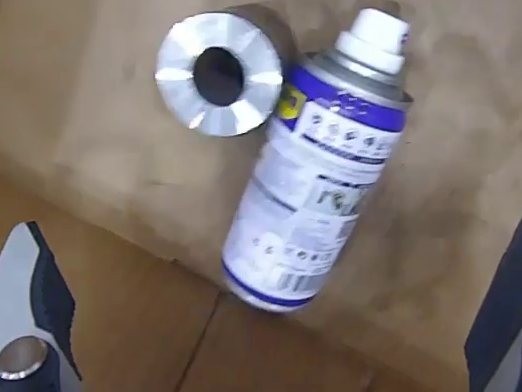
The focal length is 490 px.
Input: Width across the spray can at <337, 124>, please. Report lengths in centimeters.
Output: 4.3 centimeters
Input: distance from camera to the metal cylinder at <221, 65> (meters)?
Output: 0.174 meters
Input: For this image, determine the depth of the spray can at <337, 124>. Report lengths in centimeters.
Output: 16.7 centimeters
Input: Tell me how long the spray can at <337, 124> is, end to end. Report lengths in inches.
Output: 4.9 inches
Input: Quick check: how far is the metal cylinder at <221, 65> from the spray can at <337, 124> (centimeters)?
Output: 4.7 centimeters
